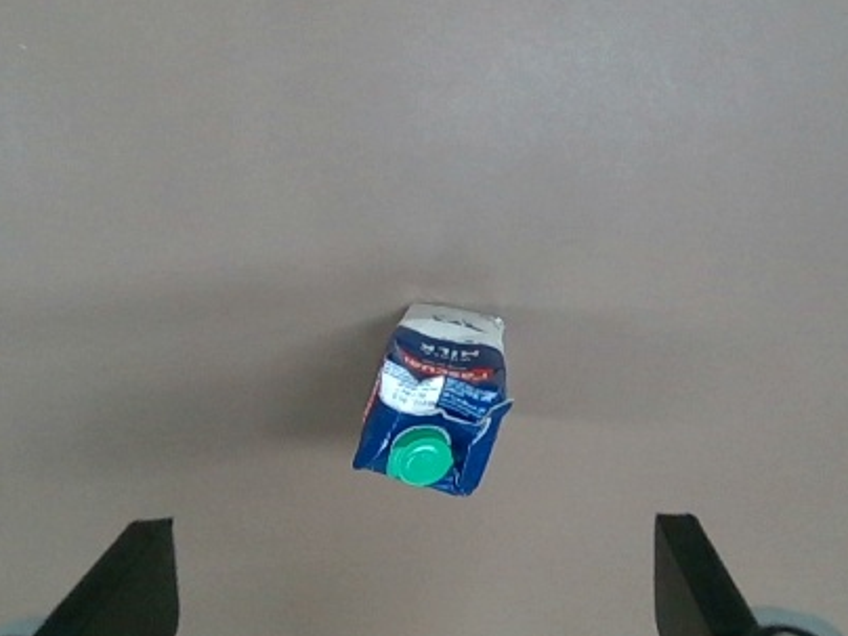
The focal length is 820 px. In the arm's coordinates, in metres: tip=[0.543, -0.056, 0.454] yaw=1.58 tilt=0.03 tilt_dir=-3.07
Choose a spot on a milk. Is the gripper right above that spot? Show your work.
Milk: pixel (435, 429)
Going straight down, the gripper lands at: (450, 263)
Gap right in the image ≈ -0.006 m
Gap up in the image ≈ -0.065 m
Image right, in the arm's axes = (cos(yaw), sin(yaw)) = (cos(1.58), sin(1.58)) = (-0.009, 1.000)
Image up, in the arm's axes = (-sin(yaw), cos(yaw)) = (-1.000, -0.009)
Move = gap right · image right + gap up · image up = -0.006 · (-0.009, 1.000) + (-0.065) · (-1.000, -0.009) = (0.065, -0.005) m
Goal = tip + move = (0.543, -0.056) + (0.065, -0.005) = (0.608, -0.061) m
Length of the move = √(0.065² + (-0.005)²) = 0.065 m
Lined up (within 0.02 m)? 0.065 ≥ 0.02, so no
